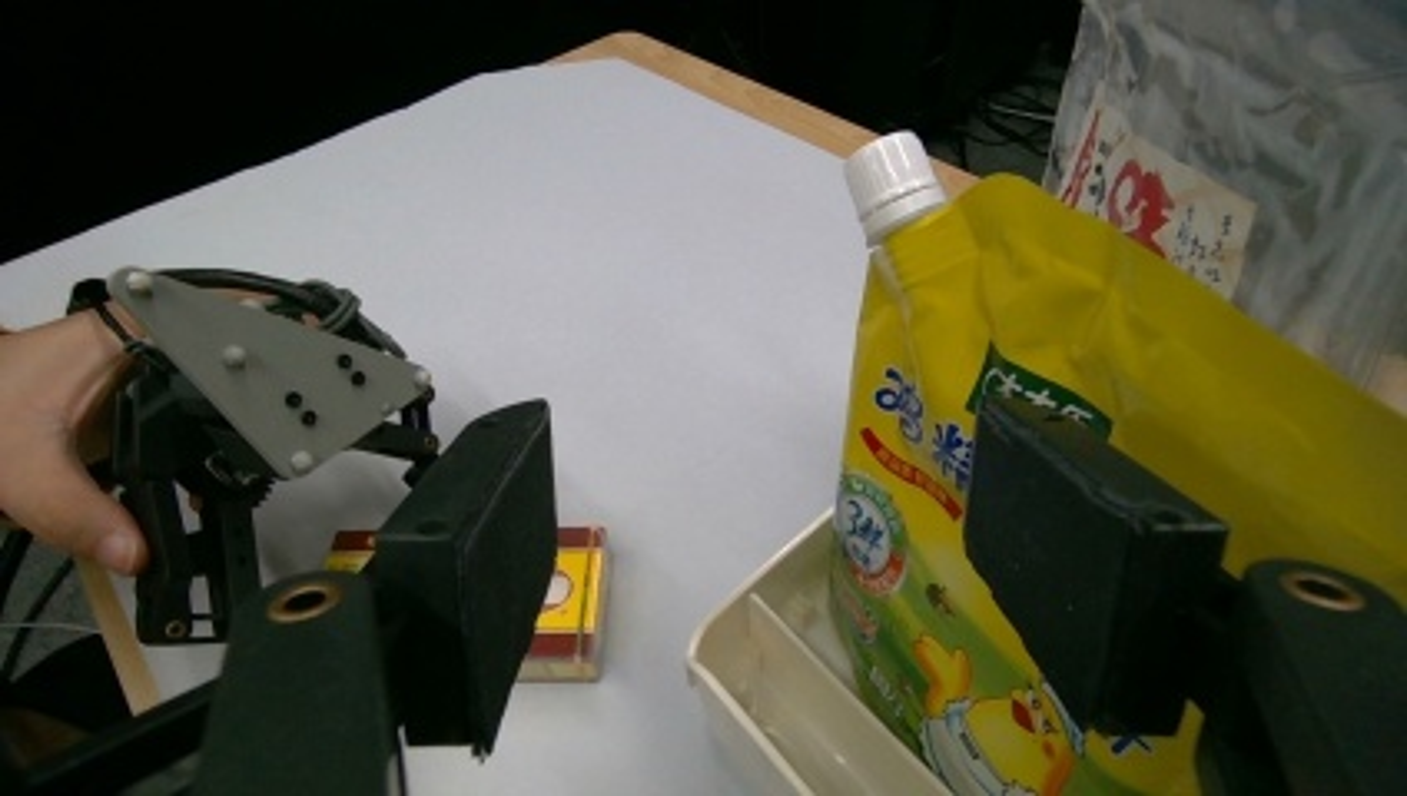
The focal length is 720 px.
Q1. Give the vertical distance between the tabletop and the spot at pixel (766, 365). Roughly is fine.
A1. Its height is 0.00 metres.

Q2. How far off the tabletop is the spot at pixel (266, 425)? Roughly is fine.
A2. It's 0.12 metres up.

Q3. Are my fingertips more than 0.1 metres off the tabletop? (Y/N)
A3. Y

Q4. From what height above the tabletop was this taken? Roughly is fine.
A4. It's 0.29 metres up.

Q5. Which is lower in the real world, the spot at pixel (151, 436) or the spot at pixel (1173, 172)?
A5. It's the spot at pixel (151, 436).

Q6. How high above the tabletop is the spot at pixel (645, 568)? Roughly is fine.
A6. It's 0.00 metres up.

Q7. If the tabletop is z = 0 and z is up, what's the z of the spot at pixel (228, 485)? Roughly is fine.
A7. It's 0.09 metres up.

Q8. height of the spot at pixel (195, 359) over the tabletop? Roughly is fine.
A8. It's 0.15 metres up.

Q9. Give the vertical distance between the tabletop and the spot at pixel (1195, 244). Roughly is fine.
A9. It's 0.18 metres up.

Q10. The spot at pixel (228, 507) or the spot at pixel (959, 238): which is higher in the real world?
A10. It's the spot at pixel (959, 238).

